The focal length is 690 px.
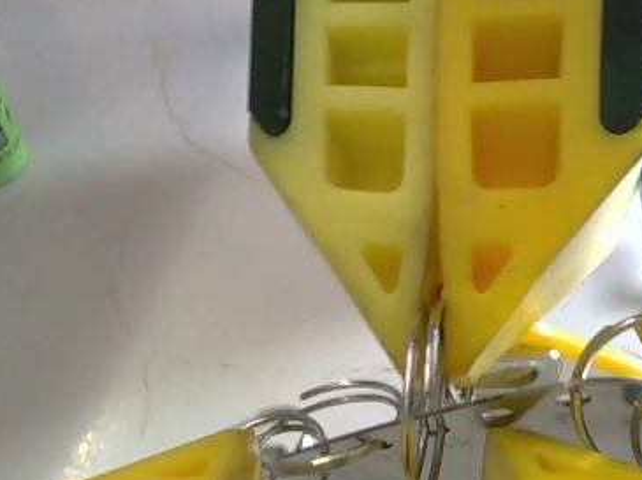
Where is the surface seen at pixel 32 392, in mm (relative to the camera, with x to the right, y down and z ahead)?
(-125, 66, 309)

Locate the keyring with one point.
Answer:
[424, 394]

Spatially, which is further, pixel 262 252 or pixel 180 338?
pixel 262 252

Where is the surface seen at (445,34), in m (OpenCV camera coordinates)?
(0.015, -0.025, 0.083)

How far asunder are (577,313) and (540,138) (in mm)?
256

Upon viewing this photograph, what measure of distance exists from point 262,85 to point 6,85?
0.451 m

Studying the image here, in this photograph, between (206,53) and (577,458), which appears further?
(206,53)

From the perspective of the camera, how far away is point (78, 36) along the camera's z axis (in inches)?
20.61

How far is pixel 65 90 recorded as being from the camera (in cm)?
47.3

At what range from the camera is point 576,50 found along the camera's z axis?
0.259ft

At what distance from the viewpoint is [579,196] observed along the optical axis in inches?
3.11

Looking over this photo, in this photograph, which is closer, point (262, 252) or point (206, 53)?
point (262, 252)

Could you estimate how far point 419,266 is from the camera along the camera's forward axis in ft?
0.276

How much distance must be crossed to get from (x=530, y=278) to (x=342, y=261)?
0.023 m

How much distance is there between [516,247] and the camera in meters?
0.081

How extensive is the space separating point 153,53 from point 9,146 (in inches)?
5.54

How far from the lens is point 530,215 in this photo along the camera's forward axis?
0.264ft

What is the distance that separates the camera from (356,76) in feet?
0.301
